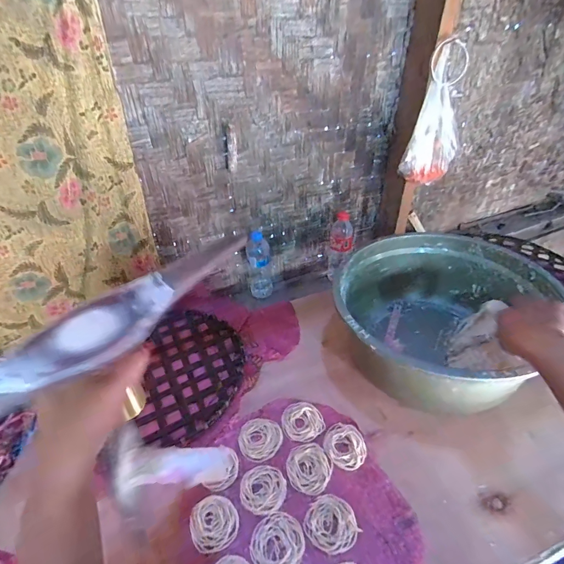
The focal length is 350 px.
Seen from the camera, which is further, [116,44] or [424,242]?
[424,242]

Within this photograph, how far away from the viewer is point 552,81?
3.719 feet

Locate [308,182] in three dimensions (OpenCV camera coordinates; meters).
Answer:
(0.077, -0.287, 1.006)

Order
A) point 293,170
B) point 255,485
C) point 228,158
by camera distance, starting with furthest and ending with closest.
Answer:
point 293,170 → point 228,158 → point 255,485

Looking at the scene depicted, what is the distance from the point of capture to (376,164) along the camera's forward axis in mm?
1048

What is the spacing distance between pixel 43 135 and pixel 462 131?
1115 mm

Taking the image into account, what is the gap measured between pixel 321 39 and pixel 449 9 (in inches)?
11.26

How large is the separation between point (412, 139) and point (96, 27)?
728mm

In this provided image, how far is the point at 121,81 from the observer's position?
70.4 cm

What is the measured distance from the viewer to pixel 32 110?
597 mm

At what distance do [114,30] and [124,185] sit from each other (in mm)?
284

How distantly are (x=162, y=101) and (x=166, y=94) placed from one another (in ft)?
0.06

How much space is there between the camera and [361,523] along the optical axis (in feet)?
1.67

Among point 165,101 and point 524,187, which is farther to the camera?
point 524,187

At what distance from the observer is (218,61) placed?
0.74m

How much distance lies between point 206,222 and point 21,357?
747 millimetres

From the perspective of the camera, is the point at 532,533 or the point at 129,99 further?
the point at 129,99

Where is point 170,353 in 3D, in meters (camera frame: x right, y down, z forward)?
(-0.248, 0.159, 0.779)

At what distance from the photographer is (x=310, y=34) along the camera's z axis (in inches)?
30.76

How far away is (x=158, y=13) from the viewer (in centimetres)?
66.1

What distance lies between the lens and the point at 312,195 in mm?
1036

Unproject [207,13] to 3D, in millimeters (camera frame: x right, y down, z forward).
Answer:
(-146, -528, 687)

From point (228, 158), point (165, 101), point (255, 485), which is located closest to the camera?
point (255, 485)
